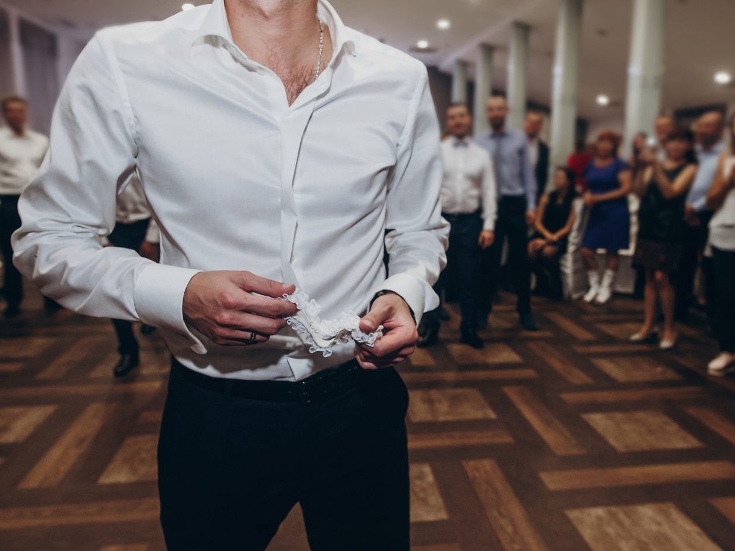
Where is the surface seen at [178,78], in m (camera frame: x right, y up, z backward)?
(-0.22, 0.22, -0.66)

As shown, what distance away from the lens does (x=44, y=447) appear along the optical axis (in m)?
2.15

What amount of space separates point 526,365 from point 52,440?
7.27 feet

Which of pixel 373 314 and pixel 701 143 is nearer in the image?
pixel 373 314

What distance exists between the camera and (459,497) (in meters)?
1.81

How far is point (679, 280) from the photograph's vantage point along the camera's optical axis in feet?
13.4

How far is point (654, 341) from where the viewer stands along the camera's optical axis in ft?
11.6

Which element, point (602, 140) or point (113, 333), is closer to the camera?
point (113, 333)

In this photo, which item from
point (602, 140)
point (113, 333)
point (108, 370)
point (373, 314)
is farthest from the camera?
point (602, 140)

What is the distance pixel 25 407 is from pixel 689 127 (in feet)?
12.7

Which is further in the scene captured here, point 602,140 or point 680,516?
point 602,140

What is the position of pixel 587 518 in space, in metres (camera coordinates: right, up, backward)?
(0.66, -0.73, -1.72)

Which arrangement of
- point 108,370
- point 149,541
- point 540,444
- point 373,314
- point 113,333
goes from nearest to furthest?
point 373,314 < point 149,541 < point 540,444 < point 108,370 < point 113,333

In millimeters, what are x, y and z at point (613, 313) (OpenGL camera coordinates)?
(1828, -281, -4253)

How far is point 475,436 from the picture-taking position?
7.32 feet

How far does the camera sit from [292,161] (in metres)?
0.67

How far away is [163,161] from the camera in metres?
0.65

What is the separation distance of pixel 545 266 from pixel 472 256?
1637 millimetres

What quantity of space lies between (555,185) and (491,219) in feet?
6.16

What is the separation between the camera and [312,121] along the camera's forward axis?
27.6 inches

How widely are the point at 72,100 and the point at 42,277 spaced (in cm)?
20

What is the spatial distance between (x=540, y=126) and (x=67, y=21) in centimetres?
496

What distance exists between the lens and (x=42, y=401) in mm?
2582
